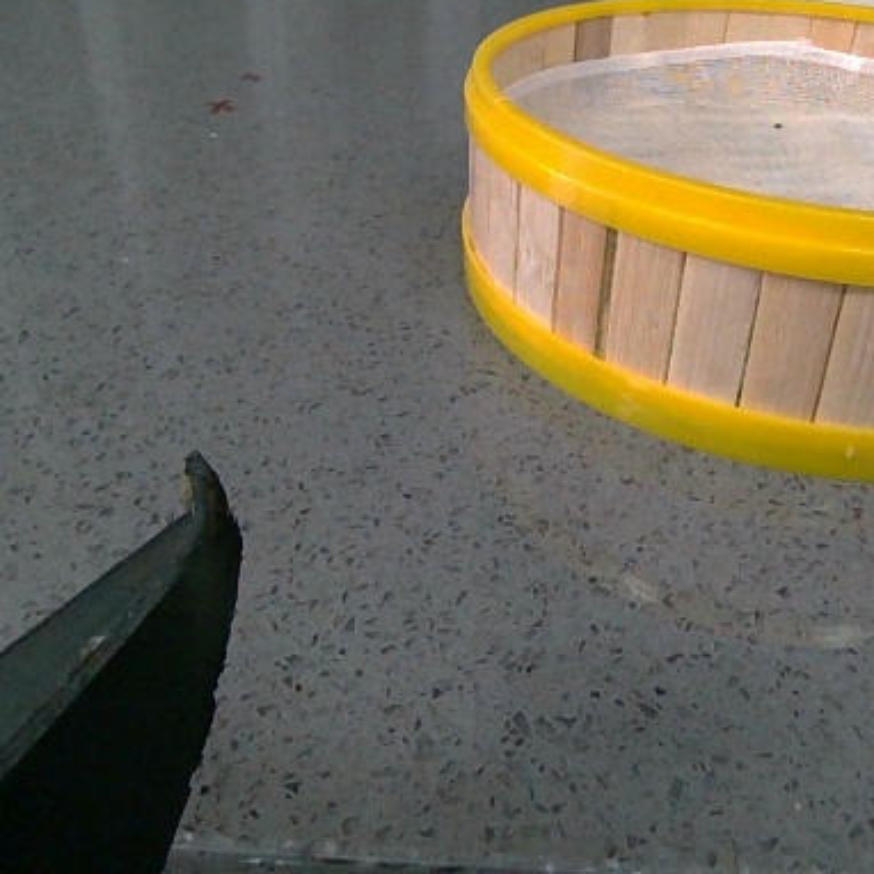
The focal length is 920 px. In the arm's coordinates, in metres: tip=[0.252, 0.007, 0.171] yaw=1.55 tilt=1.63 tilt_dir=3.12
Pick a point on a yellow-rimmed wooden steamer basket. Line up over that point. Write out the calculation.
Yellow-rimmed wooden steamer basket: at (756, 326)
Spot straight below the gripper: below the image
Gap right in the image: about 0.041 m
Gap up in the image: about 0.101 m
Image right, in the arm's axes = (cos(yaw), sin(yaw)) = (cos(1.55), sin(1.55)) = (0.021, 1.000)
Image up, in the arm's axes = (-sin(yaw), cos(yaw)) = (-1.000, 0.021)
Move = gap right * image right + gap up * image up = 0.041 * (0.021, 1.000) + 0.101 * (-1.000, 0.021) = (-0.100, 0.043) m
New position = tip + move = (0.252, 0.007) + (-0.100, 0.043) = (0.152, 0.050) m
Distance to move = sqrt((-0.100)^2 + 0.043^2) = 0.109 m
Lined up before moving (within 0.02 m)? 0.109 >= 0.02, so no
